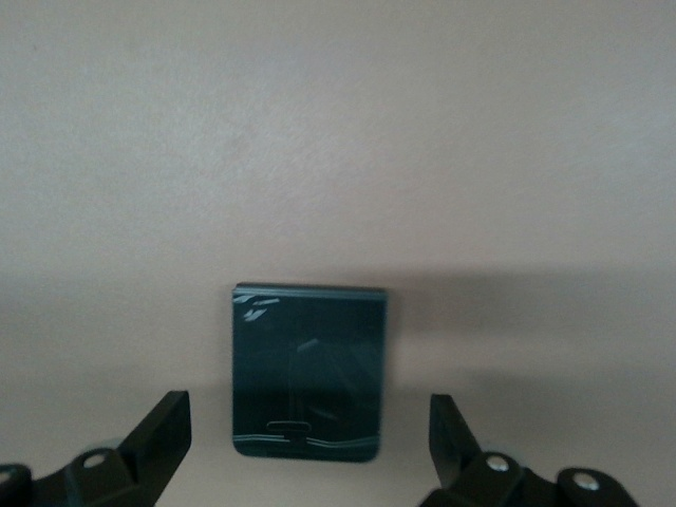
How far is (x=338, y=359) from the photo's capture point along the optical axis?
0.628 feet

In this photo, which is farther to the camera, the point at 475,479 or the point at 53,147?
the point at 53,147

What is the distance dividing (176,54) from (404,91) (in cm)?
11.2

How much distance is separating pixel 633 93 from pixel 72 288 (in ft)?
0.95

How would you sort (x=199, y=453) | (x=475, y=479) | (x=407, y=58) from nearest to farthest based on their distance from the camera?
1. (x=475, y=479)
2. (x=407, y=58)
3. (x=199, y=453)

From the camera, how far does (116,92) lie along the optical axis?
0.656ft

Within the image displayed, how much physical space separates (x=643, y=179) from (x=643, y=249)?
3.4 cm

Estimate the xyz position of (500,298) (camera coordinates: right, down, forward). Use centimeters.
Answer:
(7.9, 2.1, 20.1)

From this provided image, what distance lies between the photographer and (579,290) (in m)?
0.20

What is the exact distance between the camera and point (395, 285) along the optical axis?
0.665 ft

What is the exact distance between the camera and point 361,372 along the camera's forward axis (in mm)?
191

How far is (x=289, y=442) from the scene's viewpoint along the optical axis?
195 millimetres

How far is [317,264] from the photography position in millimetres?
203

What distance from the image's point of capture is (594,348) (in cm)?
20.1

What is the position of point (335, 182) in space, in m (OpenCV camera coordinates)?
(-0.003, -0.036, 0.199)

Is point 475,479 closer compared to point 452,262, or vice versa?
point 475,479

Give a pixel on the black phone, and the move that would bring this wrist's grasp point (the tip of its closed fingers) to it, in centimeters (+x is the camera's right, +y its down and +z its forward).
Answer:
(307,370), offset (-0.5, -0.6, 2.9)

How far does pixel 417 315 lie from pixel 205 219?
11.6 cm
